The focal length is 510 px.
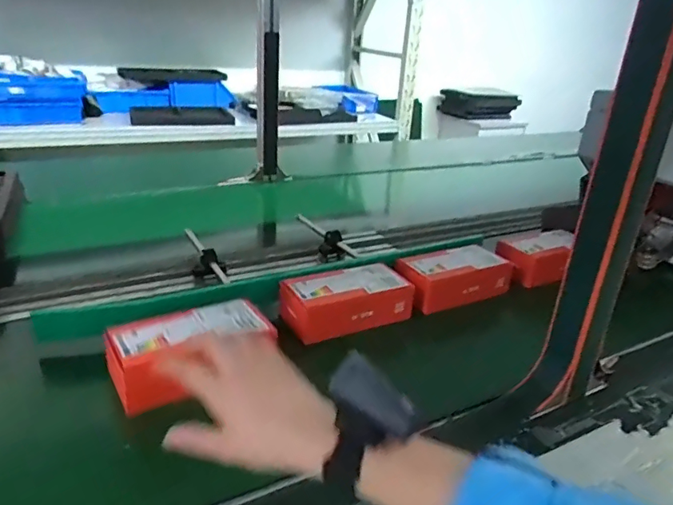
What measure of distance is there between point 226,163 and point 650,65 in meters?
1.287

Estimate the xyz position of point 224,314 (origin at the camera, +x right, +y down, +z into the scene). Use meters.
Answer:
(-0.142, 0.078, 0.647)

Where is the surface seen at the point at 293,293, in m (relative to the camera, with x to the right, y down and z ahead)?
(-0.060, 0.057, 0.715)

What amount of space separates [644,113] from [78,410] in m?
0.830

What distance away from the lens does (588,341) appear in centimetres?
58.9

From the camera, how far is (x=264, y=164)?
4.354ft

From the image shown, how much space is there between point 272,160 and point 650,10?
3.164 feet

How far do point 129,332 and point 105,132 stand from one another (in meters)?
1.743

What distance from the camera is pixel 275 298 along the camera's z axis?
2.483ft

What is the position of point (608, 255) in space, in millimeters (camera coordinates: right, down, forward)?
(280, 3, 527)

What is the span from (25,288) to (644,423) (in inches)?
32.99

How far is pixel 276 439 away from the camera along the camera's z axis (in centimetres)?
39.3

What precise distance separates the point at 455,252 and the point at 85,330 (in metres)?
0.562

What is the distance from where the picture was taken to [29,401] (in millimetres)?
779

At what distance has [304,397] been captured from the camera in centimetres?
41.8

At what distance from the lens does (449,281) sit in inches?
31.32

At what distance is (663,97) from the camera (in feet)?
1.553

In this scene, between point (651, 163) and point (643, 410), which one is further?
point (643, 410)

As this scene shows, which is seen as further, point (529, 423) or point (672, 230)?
point (672, 230)

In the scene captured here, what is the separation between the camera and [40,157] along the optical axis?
1884 mm

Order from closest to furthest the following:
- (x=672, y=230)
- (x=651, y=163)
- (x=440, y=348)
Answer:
(x=651, y=163) < (x=440, y=348) < (x=672, y=230)

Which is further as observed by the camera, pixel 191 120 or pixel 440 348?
pixel 191 120

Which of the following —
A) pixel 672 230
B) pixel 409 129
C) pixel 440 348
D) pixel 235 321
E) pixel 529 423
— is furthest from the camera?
pixel 409 129
